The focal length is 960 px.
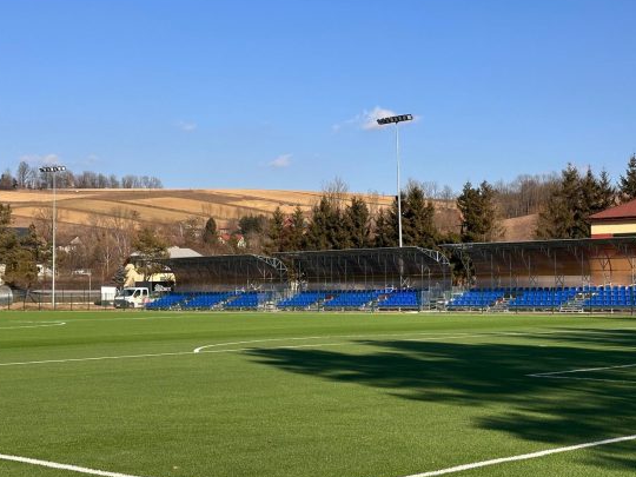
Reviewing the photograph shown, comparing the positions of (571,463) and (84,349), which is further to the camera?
(84,349)

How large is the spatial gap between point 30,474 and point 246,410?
5.14 meters

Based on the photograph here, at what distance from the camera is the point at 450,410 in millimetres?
14526

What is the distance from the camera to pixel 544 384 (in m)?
18.0

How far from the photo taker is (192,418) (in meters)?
13.8

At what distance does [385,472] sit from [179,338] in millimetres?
28291

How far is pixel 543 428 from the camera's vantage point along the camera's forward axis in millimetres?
12529

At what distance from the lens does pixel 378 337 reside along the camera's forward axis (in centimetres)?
3526

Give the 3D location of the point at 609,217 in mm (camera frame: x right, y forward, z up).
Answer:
(23726, 78017, 1722)

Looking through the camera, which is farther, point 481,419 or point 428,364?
point 428,364

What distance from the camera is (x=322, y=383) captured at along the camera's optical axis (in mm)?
18966

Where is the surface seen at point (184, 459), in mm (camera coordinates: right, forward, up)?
(-1444, 10463, -2393)

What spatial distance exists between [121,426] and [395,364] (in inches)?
435

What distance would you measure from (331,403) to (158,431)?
12.3 feet

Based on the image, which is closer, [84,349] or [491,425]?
[491,425]

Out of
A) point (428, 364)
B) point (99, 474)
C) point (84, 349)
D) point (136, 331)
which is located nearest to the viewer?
point (99, 474)

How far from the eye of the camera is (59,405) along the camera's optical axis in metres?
15.6

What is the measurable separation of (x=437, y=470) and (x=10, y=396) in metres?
10.1

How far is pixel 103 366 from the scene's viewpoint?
933 inches

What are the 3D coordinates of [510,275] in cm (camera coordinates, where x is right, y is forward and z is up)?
(1486, 7415, -282)

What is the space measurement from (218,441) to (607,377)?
33.3 feet

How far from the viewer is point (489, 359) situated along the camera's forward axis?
24.4 metres

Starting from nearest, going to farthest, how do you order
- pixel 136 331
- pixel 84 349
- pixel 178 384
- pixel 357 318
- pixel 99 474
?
pixel 99 474
pixel 178 384
pixel 84 349
pixel 136 331
pixel 357 318
